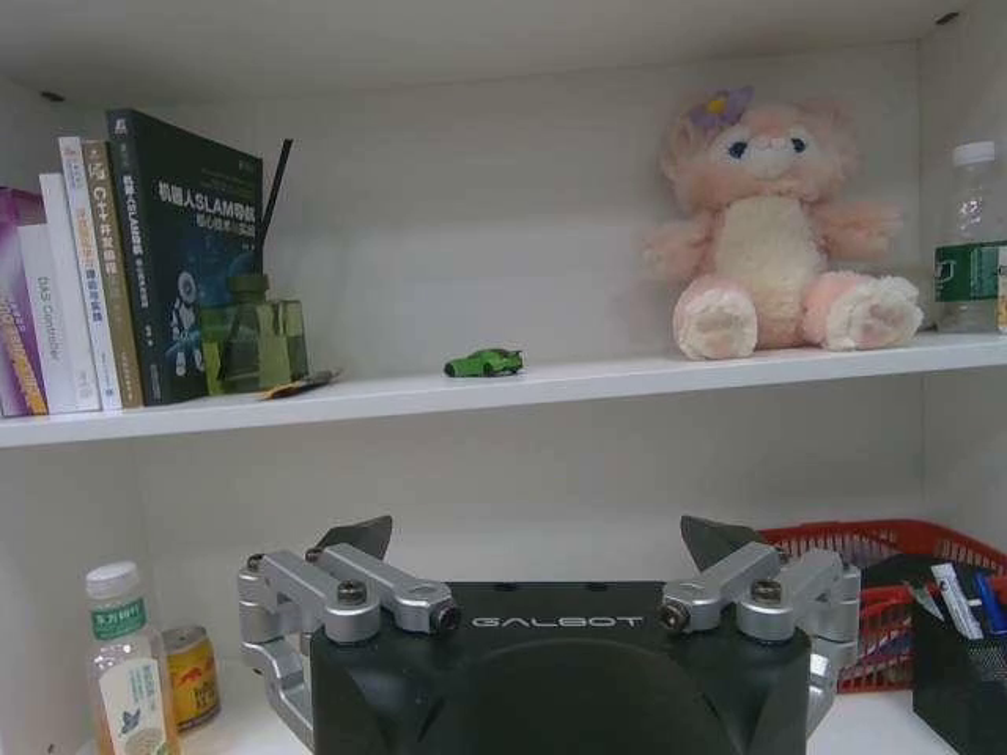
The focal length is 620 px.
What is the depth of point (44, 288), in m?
0.55
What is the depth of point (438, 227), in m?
0.72
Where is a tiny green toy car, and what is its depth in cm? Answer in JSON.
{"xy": [483, 362], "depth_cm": 56.4}
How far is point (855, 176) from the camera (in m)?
0.71
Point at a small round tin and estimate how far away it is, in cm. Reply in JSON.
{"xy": [194, 678], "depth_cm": 63.2}
